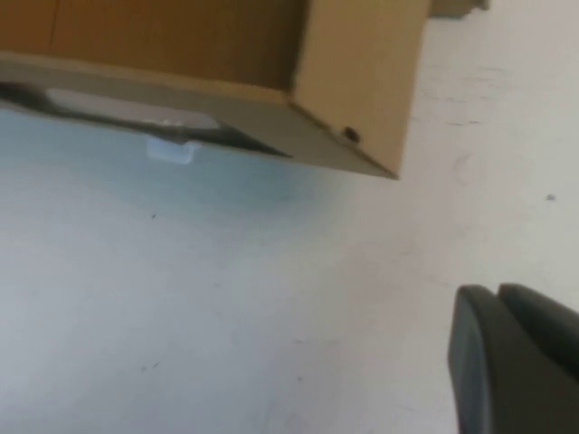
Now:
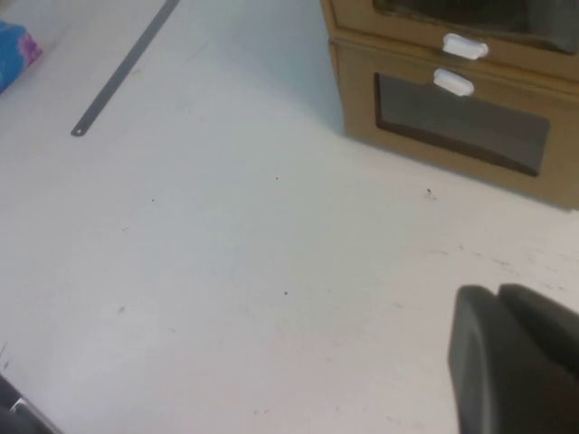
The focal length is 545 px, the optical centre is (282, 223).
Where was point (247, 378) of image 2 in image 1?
[127, 321]
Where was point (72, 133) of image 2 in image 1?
out of view
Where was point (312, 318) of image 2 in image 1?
[192, 230]
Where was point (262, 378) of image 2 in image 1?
[145, 317]
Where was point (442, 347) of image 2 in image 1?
[348, 228]
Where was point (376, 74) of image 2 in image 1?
out of view
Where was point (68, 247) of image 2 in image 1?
out of view
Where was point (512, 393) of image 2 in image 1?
on the gripper
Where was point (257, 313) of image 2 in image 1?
[128, 240]
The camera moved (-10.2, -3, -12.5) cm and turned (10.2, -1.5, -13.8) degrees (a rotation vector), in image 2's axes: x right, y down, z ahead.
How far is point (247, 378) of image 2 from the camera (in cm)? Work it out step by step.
Same point in image 1: (127, 321)
Lens distortion: small
Without the rotation = (127, 321) rotated by (-10.2, 1.5, 13.8) degrees = (105, 383)
Disparity in x = 105 - 247 = -142 px
Pixels from centre = 105 - 282 = -177 px
Depth = (focal length × move right - pixels from centre × move ahead) / disparity = (545 × (-10.2) - (-177) × (-12.5)) / (-142) = (-5559 - 2212.5) / (-142) = -7771.5 / (-142) = 54.7 cm
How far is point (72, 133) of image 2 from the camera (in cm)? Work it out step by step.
Same point in image 1: out of view, so can't triangulate
Depth by eye ≈ 86.1 cm
